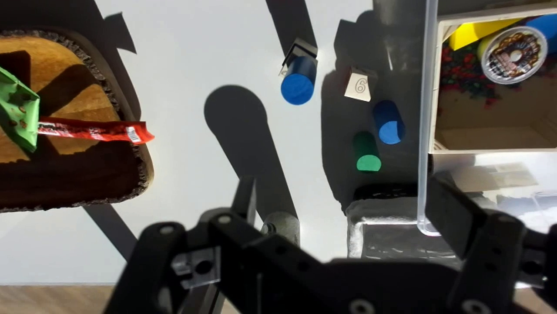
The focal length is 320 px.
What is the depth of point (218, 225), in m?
0.111
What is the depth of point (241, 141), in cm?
45.7
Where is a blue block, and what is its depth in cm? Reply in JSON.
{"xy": [389, 124], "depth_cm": 34.8}
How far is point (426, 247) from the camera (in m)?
0.478
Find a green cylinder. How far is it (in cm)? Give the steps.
Pixel: (366, 151)
Opposite edges: (354, 153), (377, 150)
Apparent size = sqrt((377 - 354)^2 + (153 - 150)^2) = 23 px
Real size: about 2.7 cm
Depth = focal length * real size / apparent size = 320 * 2.7 / 23 = 37.6 cm
